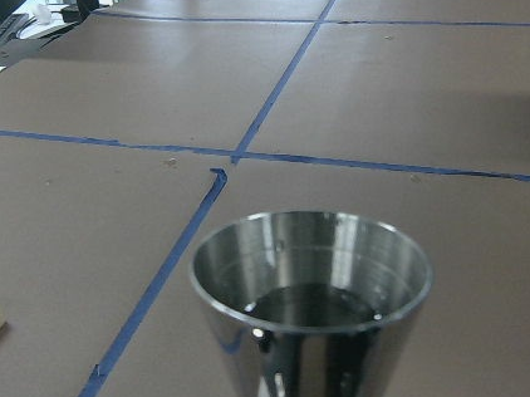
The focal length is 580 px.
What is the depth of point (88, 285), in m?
0.422
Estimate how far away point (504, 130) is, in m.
0.568
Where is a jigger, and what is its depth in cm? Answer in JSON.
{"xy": [312, 294], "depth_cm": 19.8}
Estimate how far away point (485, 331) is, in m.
0.358
